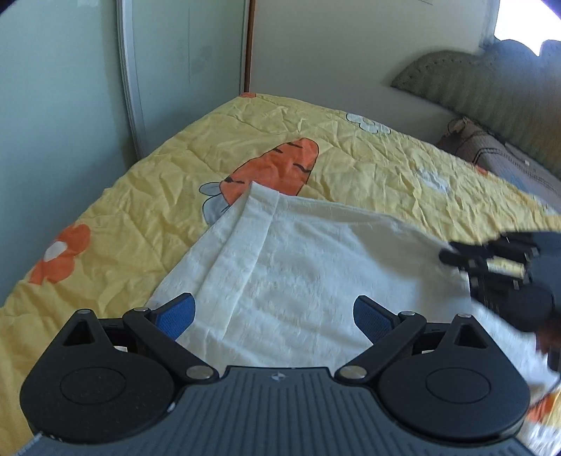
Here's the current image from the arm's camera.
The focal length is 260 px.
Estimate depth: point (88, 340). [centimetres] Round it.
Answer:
8cm
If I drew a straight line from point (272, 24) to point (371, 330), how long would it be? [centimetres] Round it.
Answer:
142cm
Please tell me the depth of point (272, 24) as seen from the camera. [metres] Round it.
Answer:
1.00m
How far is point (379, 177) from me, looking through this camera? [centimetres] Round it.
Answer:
38cm
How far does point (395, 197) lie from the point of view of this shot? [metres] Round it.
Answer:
0.35m
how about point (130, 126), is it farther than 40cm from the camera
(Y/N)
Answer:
Y
